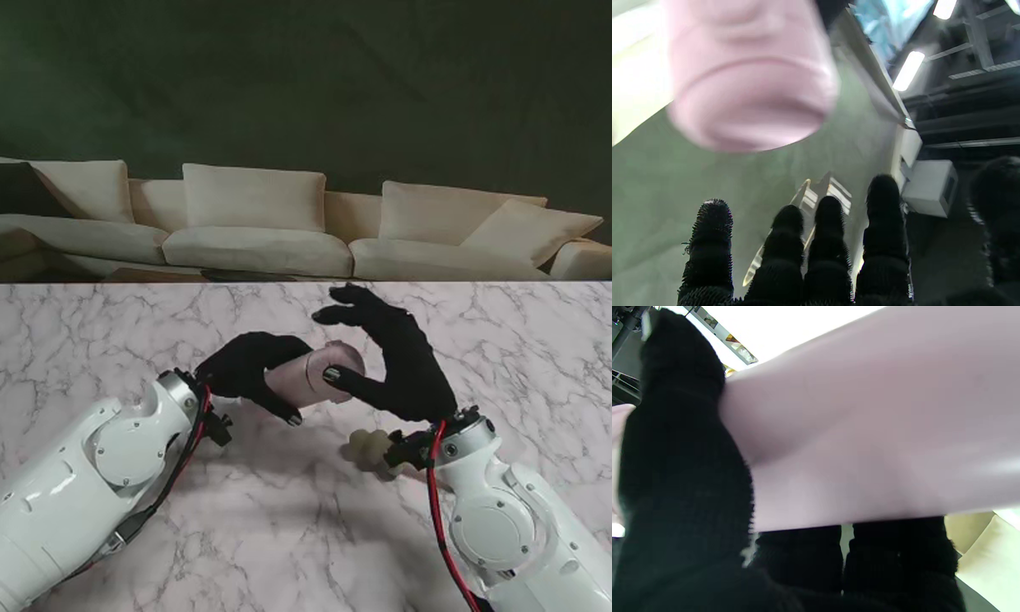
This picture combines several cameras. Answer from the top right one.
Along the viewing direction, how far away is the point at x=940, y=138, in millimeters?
roughly 2911 millimeters
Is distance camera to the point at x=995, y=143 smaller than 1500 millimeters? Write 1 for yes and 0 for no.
0
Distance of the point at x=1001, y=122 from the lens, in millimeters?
roughly 2516 millimeters
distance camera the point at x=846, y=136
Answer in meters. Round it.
roughly 1.04 meters
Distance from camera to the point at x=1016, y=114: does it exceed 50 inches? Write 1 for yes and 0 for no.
1
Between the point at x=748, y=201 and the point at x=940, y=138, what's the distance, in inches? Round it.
roughly 113 inches
